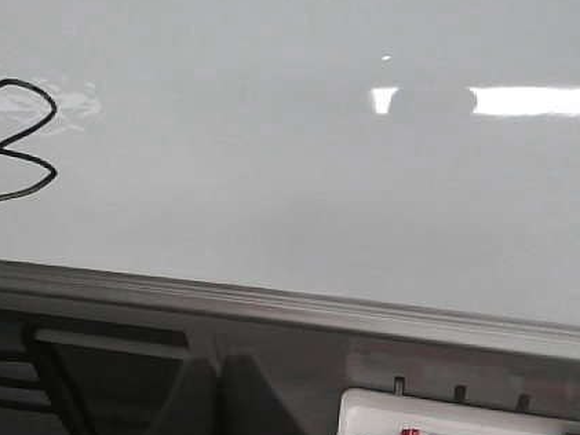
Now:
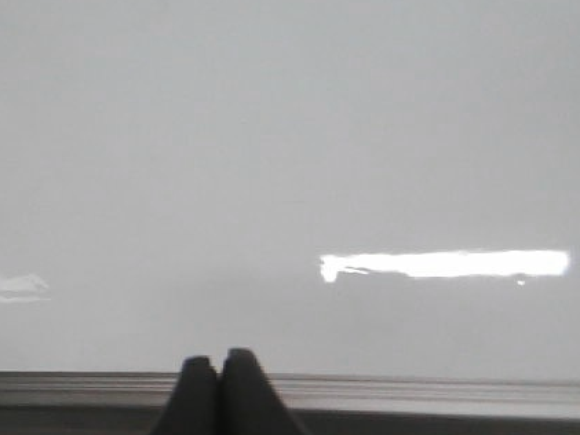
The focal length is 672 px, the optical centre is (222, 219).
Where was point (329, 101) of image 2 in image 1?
[424, 39]
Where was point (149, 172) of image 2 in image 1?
[235, 100]
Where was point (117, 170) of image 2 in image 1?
[204, 94]
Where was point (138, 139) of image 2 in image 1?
[225, 65]
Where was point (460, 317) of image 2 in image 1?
[527, 264]
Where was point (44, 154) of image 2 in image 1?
[133, 73]
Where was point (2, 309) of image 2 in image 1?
[95, 215]
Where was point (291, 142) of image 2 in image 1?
[380, 80]
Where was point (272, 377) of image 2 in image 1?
[341, 300]
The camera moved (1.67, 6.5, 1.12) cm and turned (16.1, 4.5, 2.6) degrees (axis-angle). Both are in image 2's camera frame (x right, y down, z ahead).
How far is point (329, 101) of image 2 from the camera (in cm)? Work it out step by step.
Match in image 1: (424, 39)
Lens distortion: small
Without the rotation = (424, 39) rotated by (-16.1, -4.5, -2.6) degrees = (358, 226)
Disparity in y = 226 − 101 = 125 px
Pixels from centre = 226 − 219 = 7 px
Depth = (focal length × move down − pixels from centre × move ahead) / disparity = (672 × 6.5 − 7 × 1.12) / 125 = (4368 − 7.84) / 125 = 4360.16 / 125 = 34.9 cm
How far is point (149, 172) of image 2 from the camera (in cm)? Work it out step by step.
Match in image 1: (235, 100)
Lens distortion: small
Without the rotation = (235, 100) rotated by (-16.1, -4.5, -2.6) degrees = (181, 291)
Disparity in y = 291 − 172 = 119 px
Pixels from centre = 291 − 219 = 72 px
Depth = (focal length × move down − pixels from centre × move ahead) / disparity = (672 × 6.5 − 72 × 1.12) / 119 = (4368 − 80.64) / 119 = 4287.36 / 119 = 36.0 cm
